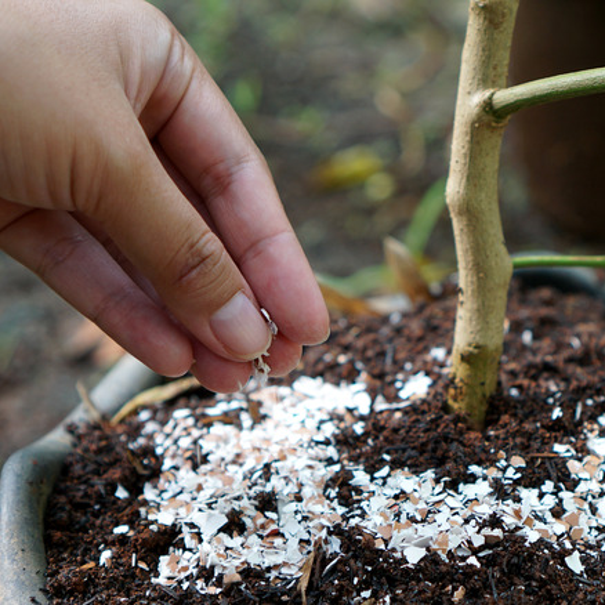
The small twig in soil at <155, 397> is roughly 5 mm across.
The small twig in soil at <155, 397> appears at a camera distance of 301 mm.
